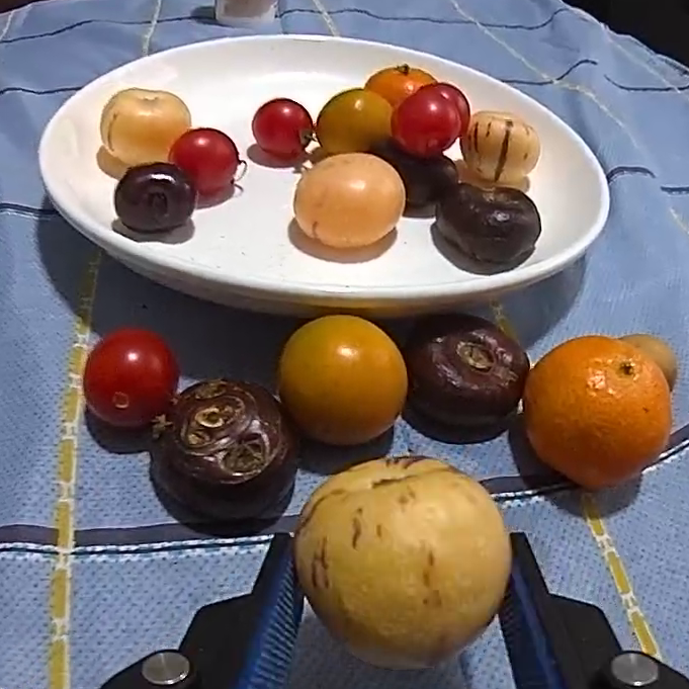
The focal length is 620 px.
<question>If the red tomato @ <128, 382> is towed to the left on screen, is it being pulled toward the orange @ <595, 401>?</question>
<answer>No.</answer>
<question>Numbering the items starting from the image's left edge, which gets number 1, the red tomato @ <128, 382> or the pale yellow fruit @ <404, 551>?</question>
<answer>The red tomato.</answer>
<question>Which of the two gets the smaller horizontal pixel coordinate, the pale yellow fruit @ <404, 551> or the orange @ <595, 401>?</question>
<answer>The pale yellow fruit.</answer>
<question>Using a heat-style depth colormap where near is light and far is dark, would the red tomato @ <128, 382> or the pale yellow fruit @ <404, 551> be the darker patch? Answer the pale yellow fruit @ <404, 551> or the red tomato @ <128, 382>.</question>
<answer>The red tomato.</answer>
